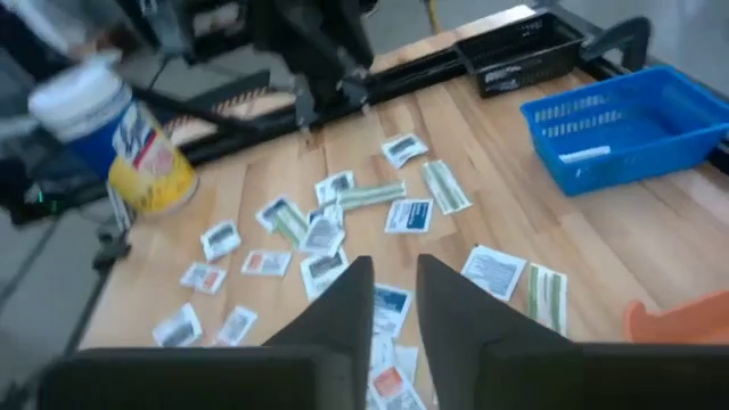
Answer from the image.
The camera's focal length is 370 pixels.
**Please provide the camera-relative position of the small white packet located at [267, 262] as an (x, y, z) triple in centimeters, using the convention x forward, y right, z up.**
(44.1, -11.3, -6.7)

